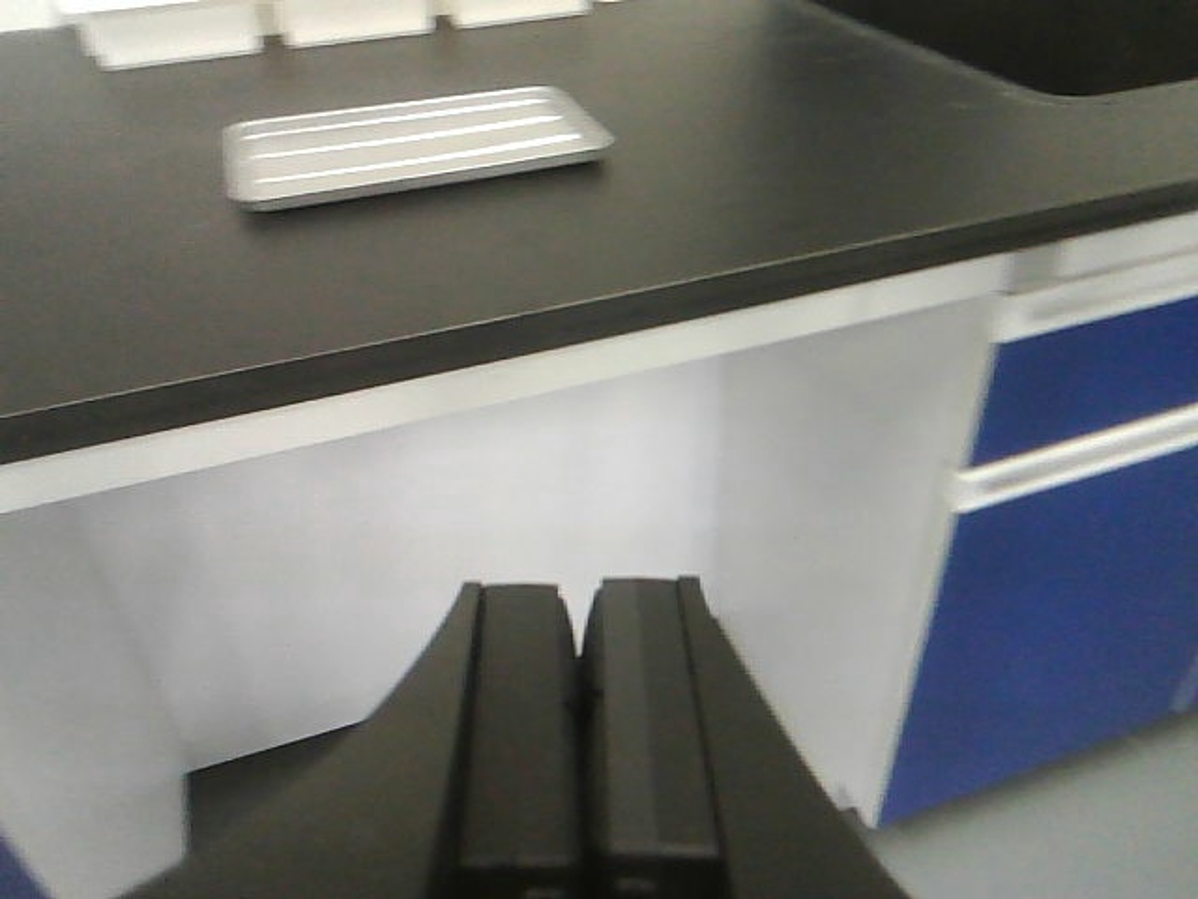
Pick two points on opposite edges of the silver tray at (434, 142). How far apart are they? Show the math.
True size ≈ 25.1 cm
Edges: (226, 170), (595, 121)
Size in pixels = √((595 - 226)² + (170 - 121)²) = 372 px
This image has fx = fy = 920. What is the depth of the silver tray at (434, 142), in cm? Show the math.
Depth = focal length · true size / size in pixels = 920 · 25.1 / 372 = 62.1 cm
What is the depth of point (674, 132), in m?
0.648
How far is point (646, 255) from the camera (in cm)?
49.7
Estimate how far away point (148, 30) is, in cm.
79.9
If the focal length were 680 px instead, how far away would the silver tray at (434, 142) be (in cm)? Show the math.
Depth = focal length · true size / size in pixels = 680 · 25.1 / 372 = 45.9 cm
